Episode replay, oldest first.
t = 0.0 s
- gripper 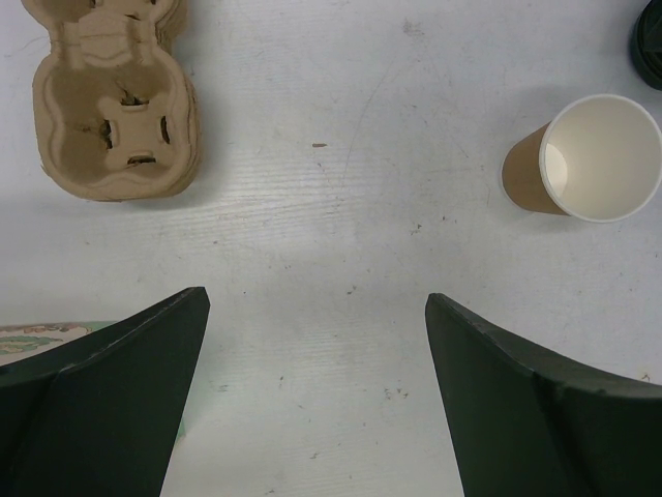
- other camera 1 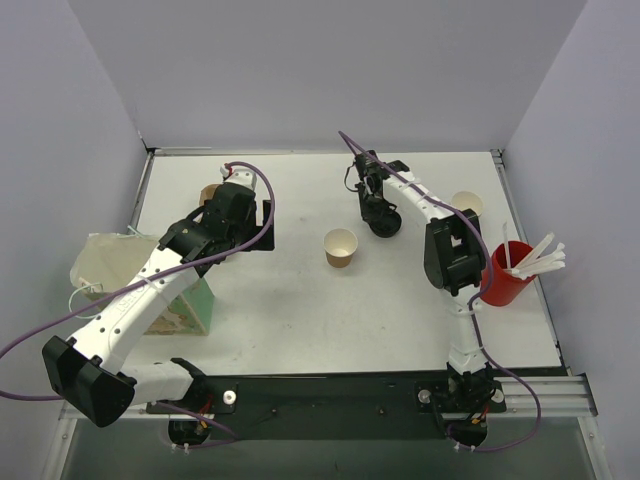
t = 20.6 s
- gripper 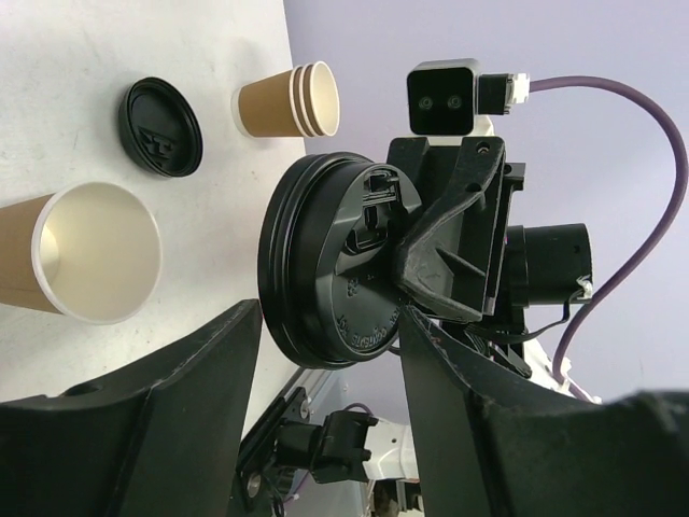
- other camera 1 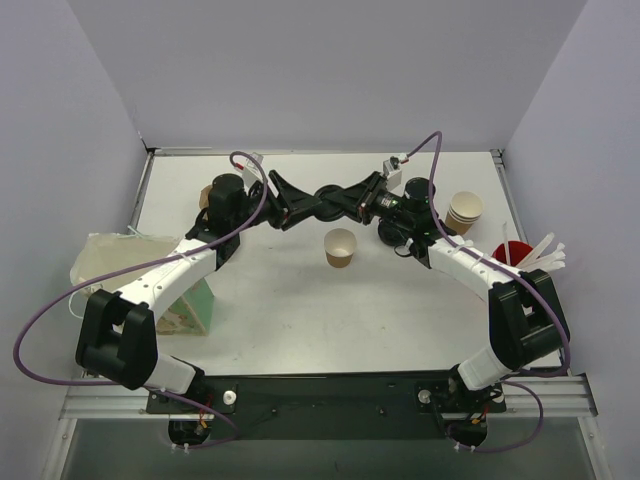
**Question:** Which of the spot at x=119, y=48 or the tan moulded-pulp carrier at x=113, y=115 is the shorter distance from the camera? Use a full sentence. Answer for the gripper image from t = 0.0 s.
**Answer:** The spot at x=119, y=48 and the tan moulded-pulp carrier at x=113, y=115 differ in depth, and the closer of them is the spot at x=119, y=48.

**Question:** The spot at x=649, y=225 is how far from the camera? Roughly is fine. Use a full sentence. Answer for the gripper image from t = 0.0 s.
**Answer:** Seen from the camera, the spot at x=649, y=225 lies at a depth of 371 millimeters.

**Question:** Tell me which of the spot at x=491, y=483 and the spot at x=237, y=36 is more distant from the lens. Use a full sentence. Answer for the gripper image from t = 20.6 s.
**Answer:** When the spot at x=491, y=483 and the spot at x=237, y=36 are compared by camera distance, the farther is the spot at x=237, y=36.

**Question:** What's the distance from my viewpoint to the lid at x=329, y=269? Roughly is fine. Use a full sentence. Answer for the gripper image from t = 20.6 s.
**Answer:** Looking through the camera, the lid at x=329, y=269 is about 139 millimeters away.

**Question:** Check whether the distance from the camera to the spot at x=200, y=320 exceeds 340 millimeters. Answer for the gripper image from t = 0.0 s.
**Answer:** nope

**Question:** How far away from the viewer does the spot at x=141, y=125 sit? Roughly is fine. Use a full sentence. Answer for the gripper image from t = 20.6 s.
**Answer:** The camera is separated from the spot at x=141, y=125 by 383 millimeters.

